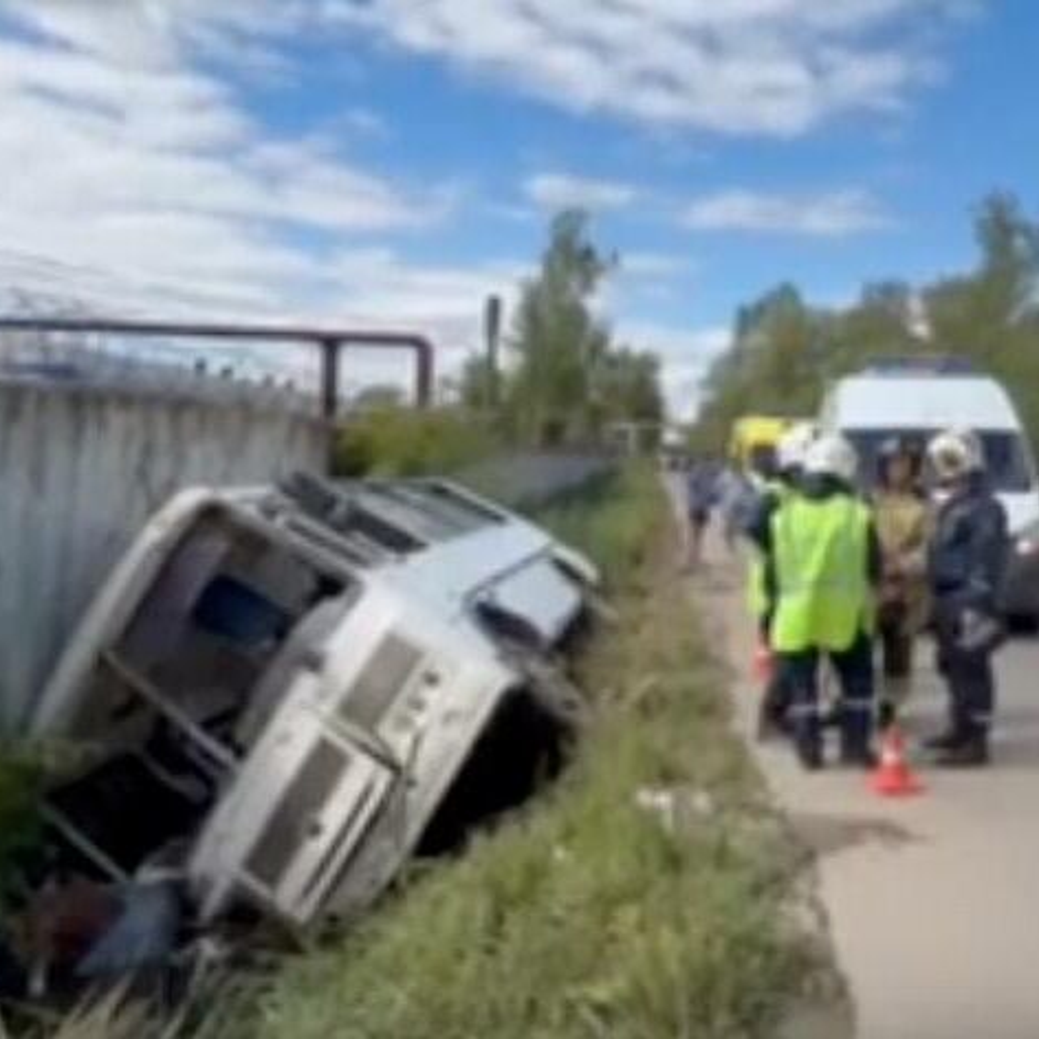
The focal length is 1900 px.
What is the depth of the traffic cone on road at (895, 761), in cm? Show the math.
Endpoints: (896, 724), (896, 797)
True size ≈ 34.5 cm
Apparent size = 797 - 724 = 73 px
Distance = focal length × true size / apparent size = 1900 × 34.5 / 73 = 897.9 cm
